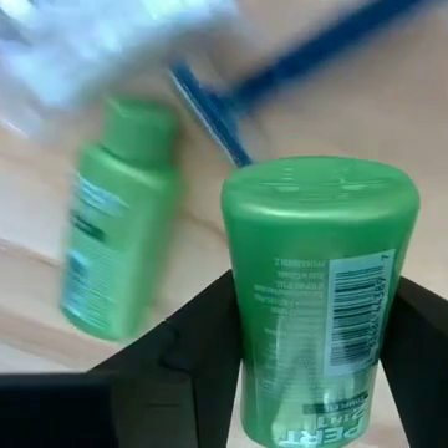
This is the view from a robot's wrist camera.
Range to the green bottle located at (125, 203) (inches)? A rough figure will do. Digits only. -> 6
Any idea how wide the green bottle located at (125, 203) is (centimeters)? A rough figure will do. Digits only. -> 4
